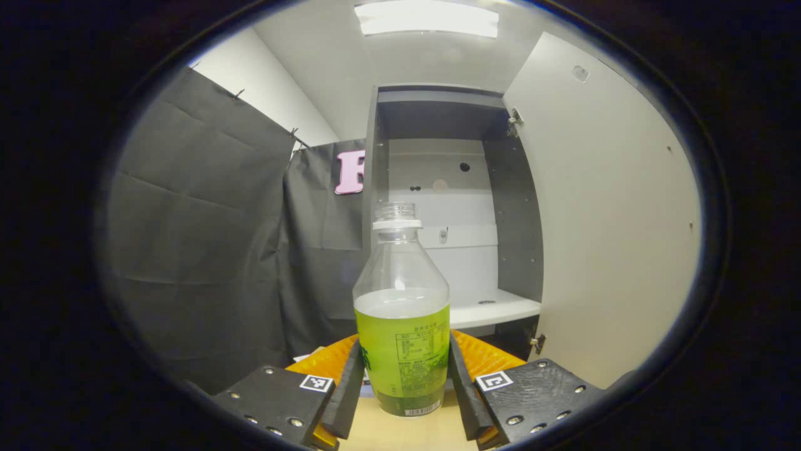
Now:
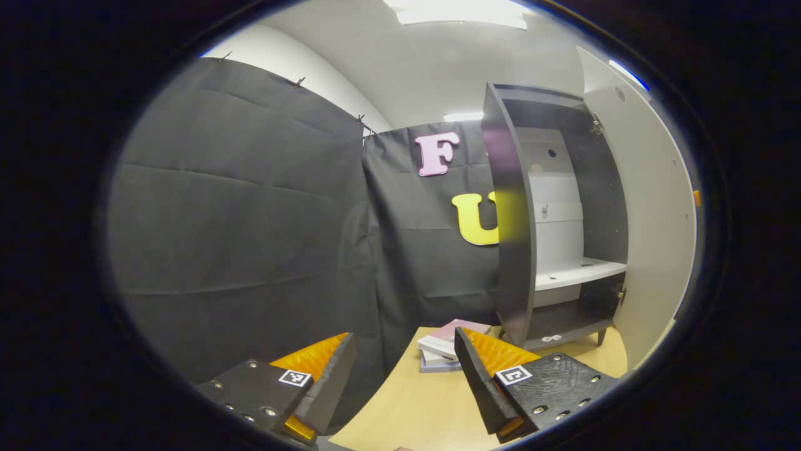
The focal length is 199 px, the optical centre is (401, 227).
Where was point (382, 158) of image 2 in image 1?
[302, 173]
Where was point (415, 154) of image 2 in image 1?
[335, 171]
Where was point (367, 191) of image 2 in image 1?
[283, 207]
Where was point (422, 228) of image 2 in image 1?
[327, 248]
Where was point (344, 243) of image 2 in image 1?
[250, 257]
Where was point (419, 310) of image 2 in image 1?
[322, 330]
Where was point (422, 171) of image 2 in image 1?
[338, 189]
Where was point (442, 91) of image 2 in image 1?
hidden
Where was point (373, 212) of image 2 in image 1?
[284, 228]
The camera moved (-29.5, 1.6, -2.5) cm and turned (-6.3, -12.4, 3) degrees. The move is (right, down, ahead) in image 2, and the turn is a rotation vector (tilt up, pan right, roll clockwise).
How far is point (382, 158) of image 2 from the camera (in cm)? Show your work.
Same point in image 1: (302, 173)
Lens distortion: too large to triangulate
Depth ≈ 135.1 cm
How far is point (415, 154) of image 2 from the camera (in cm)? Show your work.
Same point in image 1: (335, 171)
Lens distortion: too large to triangulate
Depth ≈ 131.2 cm
